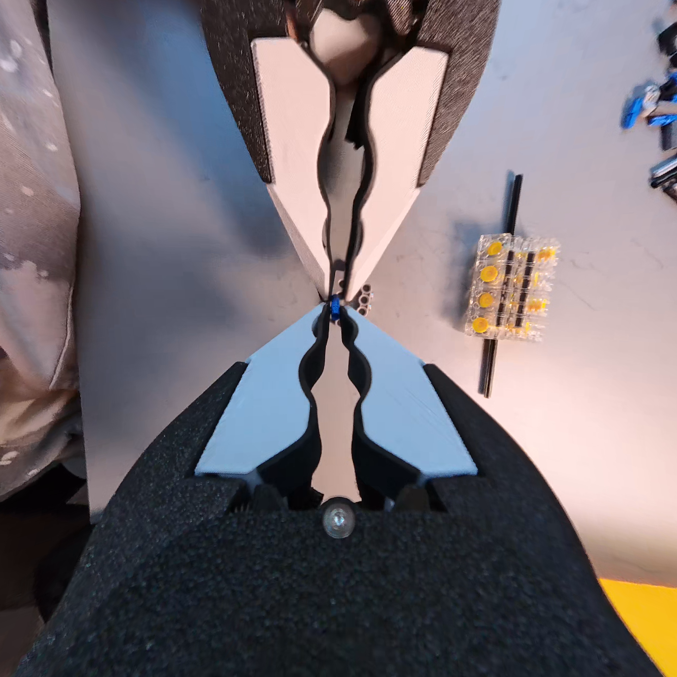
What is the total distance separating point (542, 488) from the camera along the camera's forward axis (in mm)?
61

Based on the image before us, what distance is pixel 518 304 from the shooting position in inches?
7.23

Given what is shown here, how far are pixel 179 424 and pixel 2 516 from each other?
33.1cm

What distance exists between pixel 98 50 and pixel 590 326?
37.1cm

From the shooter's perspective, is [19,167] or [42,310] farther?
[42,310]

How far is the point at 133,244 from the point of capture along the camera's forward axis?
0.621 ft

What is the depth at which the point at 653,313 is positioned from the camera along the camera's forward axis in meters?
0.205

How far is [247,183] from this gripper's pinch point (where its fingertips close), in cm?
11.2

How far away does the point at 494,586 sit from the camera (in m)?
0.044

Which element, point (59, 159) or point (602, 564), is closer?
point (59, 159)

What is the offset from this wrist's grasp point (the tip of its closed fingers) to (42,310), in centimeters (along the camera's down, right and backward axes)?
(-0.2, -17.3, -1.3)

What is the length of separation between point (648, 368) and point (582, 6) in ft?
0.805

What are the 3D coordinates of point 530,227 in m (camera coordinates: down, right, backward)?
(-0.077, 0.132, -0.196)

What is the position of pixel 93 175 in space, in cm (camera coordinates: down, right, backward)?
(-10.5, -15.8, -18.3)

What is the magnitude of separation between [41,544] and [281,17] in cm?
40.0

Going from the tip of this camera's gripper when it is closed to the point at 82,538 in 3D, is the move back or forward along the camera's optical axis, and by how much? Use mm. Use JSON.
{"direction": "forward", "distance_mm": 49}

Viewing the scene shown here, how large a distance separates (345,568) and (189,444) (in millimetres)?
46

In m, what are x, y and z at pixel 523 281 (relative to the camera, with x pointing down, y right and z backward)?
(-0.037, 0.118, -0.182)

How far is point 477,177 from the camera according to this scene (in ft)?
0.626

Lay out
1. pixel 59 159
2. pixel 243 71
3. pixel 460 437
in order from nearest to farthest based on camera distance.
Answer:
pixel 460 437
pixel 243 71
pixel 59 159

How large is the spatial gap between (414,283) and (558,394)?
13.7 centimetres

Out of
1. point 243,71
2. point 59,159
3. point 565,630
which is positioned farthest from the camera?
point 59,159

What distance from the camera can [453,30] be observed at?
0.093m

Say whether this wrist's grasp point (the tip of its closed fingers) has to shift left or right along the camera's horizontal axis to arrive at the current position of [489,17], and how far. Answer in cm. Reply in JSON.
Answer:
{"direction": "right", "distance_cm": 4.9}

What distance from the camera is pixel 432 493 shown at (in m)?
0.061

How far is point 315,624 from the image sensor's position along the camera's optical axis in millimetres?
40
